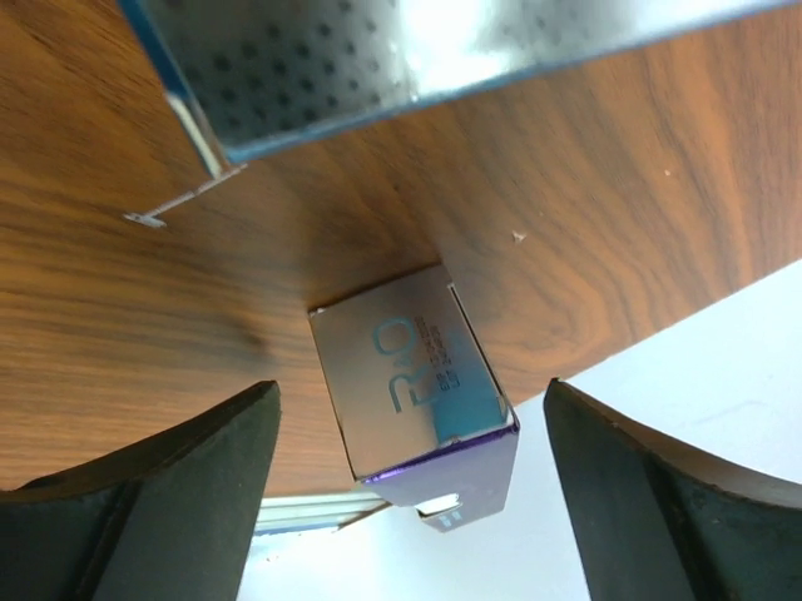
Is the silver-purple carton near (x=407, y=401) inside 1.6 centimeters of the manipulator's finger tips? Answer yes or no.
no

